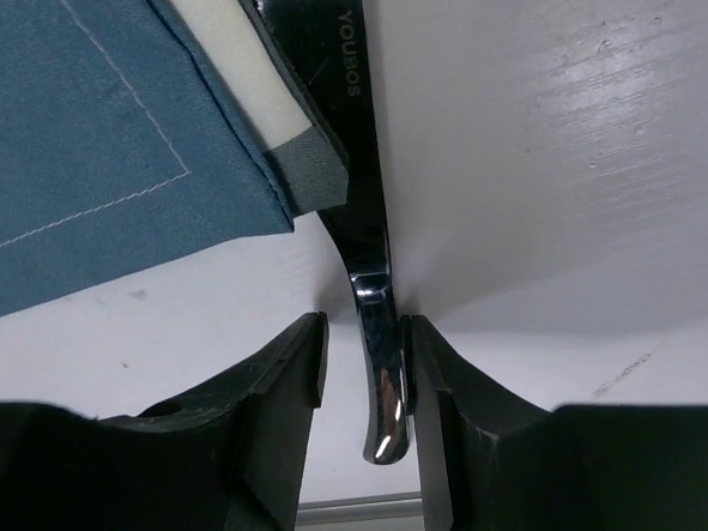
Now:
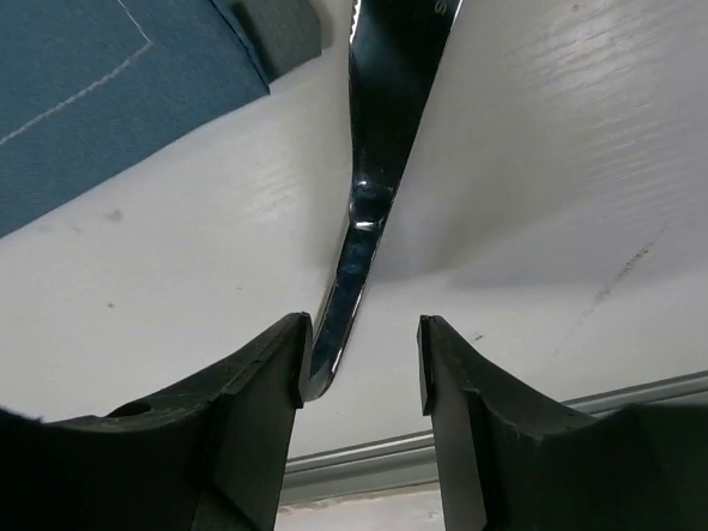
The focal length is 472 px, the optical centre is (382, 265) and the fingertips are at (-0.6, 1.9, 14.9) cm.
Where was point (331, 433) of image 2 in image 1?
[329, 487]
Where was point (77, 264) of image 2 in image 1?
[97, 330]
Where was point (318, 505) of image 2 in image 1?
out of view
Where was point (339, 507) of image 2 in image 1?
out of view
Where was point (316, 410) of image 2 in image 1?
[316, 466]
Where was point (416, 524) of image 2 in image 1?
out of view
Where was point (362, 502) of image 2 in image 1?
out of view
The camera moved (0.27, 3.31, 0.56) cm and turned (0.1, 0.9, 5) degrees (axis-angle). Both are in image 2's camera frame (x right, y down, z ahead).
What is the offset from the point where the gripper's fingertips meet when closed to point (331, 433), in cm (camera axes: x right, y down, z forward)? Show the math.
Same point in image 1: (329, 487)
Lens distortion: small
Without the rotation = (329, 487) rotated by (-0.1, -0.9, -5) degrees = (341, 492)
Parallax in y = 492 − 433 = 59 px
Pixels from centre = 492 − 265 = 227 px
Depth = (focal length × move down − pixels from centre × move ahead) ÷ parallax = (472 × 3.31 − 227 × 0.56) ÷ 59 = (1562.32 − 127.12) ÷ 59 = 1435.2 ÷ 59 = 24.3 cm
Right of the camera = (x − centre x) × depth ÷ focal length = (331 − 382) × 24.3 ÷ 472 = -2.6 cm
Down from the camera = (y − centre y) × depth ÷ focal length = (433 − 265) × 24.3 ÷ 472 = 8.6 cm
From the fingertips = (right, down, depth) − fingertips = (-2.6, 8.6, 24.3) − (-0.6, 1.9, 14.9) = (-2.0, 6.7, 9.4) cm
Is that point where the fingertips would close? no
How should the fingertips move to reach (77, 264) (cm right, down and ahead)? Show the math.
Same point in image 1: (97, 330)
Lens distortion: small
Without the rotation = (97, 330) rotated by (-0.1, -0.9, -5) degrees = (94, 357)
Parallax in y = 357 − 264 = 93 px
Pixels from centre = 357 − 265 = 92 px
Depth = (focal length × move down − pixels from centre × move ahead) ÷ parallax = (472 × 3.31 − 92 × 0.56) ÷ 93 = (1562.32 − 51.52) ÷ 93 = 1510.8 ÷ 93 = 16.2 cm
Right of the camera = (x − centre x) × depth ÷ focal length = (77 − 382) × 16.2 ÷ 472 = -10.5 cm
Down from the camera = (y − centre y) × depth ÷ focal length = (264 − 265) × 16.2 ÷ 472 = 0.0 cm
From the fingertips = (right, down, depth) − fingertips = (-10.5, 0.0, 16.2) − (-0.6, 1.9, 14.9) = (-9.9, -1.9, 1.3) cm
Is that point where the fingertips would close? no
